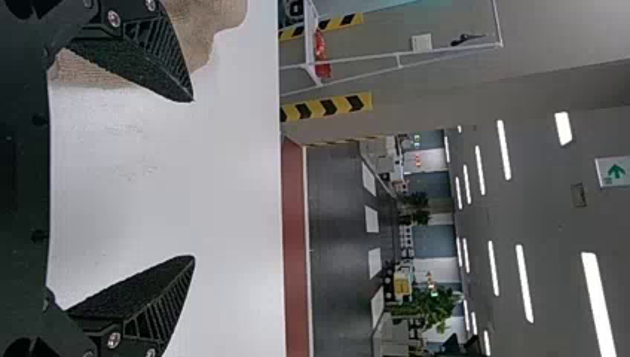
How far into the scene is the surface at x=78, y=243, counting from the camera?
about 21.9 cm

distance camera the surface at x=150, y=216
about 28.2 cm

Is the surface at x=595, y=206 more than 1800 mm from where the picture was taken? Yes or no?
yes

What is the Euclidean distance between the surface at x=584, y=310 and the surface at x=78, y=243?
about 477.0 cm

